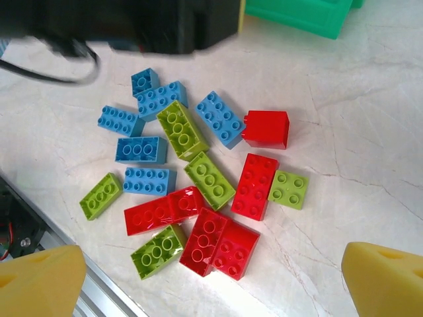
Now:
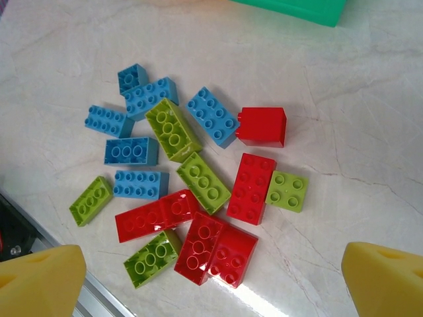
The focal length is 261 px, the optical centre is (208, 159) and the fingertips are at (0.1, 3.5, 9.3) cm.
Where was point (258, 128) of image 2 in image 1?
[263, 130]
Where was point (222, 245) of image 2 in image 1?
[226, 239]
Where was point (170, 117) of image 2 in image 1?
[180, 118]
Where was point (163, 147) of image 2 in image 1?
[173, 146]
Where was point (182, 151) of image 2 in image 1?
[190, 150]
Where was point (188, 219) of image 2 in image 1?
[194, 214]
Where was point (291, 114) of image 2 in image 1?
[294, 118]
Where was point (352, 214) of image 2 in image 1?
[349, 213]
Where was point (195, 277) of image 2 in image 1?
[199, 269]
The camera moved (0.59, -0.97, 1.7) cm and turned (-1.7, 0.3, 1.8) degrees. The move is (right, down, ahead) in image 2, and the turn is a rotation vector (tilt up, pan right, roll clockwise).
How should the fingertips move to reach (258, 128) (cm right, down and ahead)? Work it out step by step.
Match in image 1: (263, 130)
Lens distortion: small
Without the rotation = (263, 130) rotated by (1.7, -0.3, -1.8) degrees = (261, 120)
Disparity in y = 120 - 128 = -8 px, too small to triangulate
Depth by eye ≈ 24.0 cm
Right of the camera = (x - centre x) × depth / focal length = (258 - 208) × 24.0 / 261 = 4.6 cm
Down from the camera = (y - centre y) × depth / focal length = (128 - 159) × 24.0 / 261 = -2.9 cm
From the fingertips = (right, down, depth) - fingertips = (4.6, -2.9, 24.0) - (0.1, 3.5, 9.3) = (4.5, -6.4, 14.7) cm
Would closing now pinch that exact spot? no
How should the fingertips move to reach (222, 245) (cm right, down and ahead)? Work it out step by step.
Match in image 1: (226, 239)
Lens distortion: small
Without the rotation = (226, 239) rotated by (1.7, -0.3, -1.8) degrees = (227, 230)
Disparity in y = 230 - 245 = -15 px
Pixels from centre = 230 - 159 = 71 px
Depth = (focal length × move down - pixels from centre × move ahead) / disparity = (261 × (-0.97) - 71 × 1.7) / (-15) = (-253.17 - 120.7) / (-15) = -373.87 / (-15) = 24.9 cm
Right of the camera = (x - centre x) × depth / focal length = (222 - 208) × 24.9 / 261 = 1.3 cm
Down from the camera = (y - centre y) × depth / focal length = (245 - 159) × 24.9 / 261 = 8.2 cm
From the fingertips = (right, down, depth) - fingertips = (1.3, 8.2, 24.9) - (0.1, 3.5, 9.3) = (1.2, 4.7, 15.6) cm
Would closing now pinch that exact spot? no
